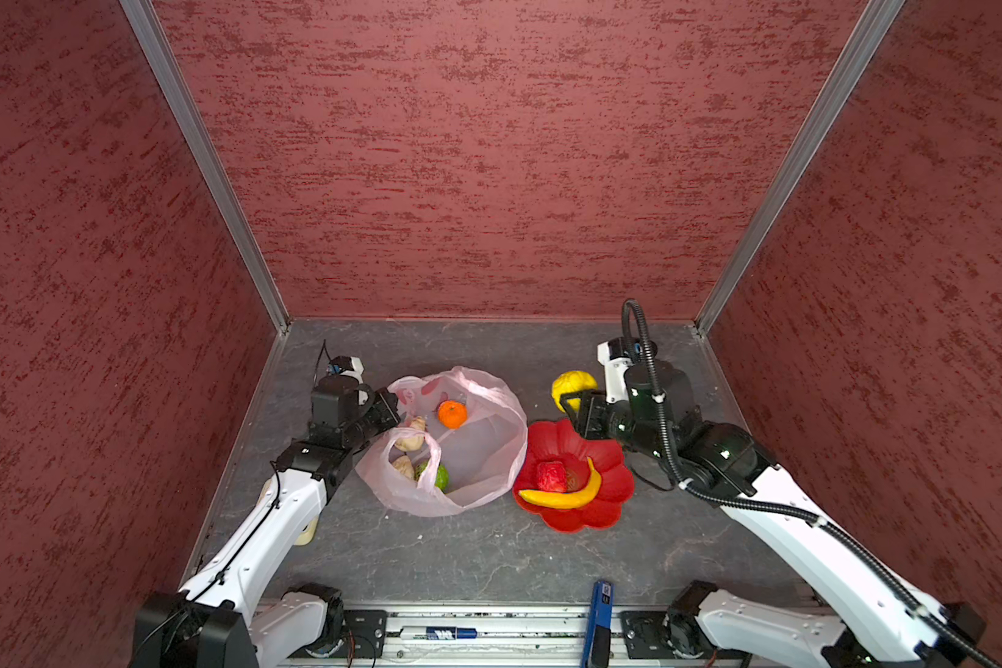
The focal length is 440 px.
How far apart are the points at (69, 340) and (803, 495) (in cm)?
92.9
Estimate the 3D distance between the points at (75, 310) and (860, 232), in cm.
126.0
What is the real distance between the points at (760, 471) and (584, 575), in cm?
46.6
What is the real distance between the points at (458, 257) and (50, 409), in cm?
80.5
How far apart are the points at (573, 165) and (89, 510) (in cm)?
102.9
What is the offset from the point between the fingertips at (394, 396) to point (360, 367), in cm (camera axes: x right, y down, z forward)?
-4.6, -5.6, -7.3
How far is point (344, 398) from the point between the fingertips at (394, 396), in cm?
21.7
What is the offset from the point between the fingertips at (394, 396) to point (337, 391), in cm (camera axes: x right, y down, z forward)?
-3.9, -2.5, -22.3
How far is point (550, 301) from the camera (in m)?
1.22
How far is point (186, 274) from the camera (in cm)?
86.3
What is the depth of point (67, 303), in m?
0.61
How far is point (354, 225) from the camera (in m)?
1.04
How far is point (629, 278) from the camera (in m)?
1.16
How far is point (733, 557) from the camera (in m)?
0.84
